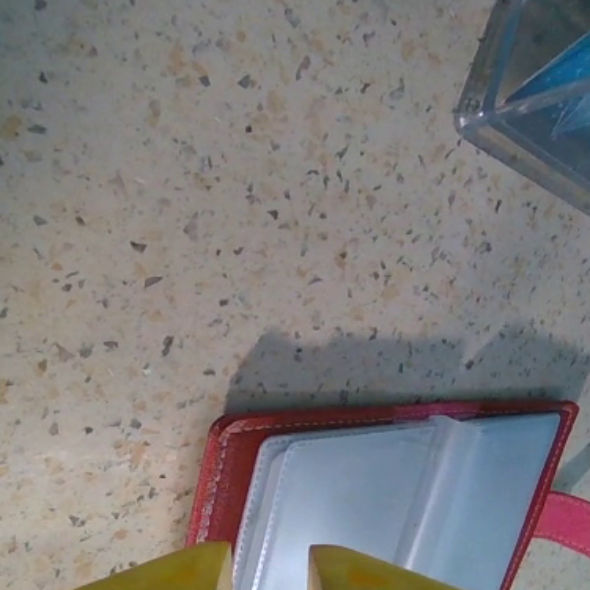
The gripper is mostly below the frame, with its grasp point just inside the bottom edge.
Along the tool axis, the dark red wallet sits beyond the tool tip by 12.2cm.
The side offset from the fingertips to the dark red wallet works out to 12.5cm to the right.
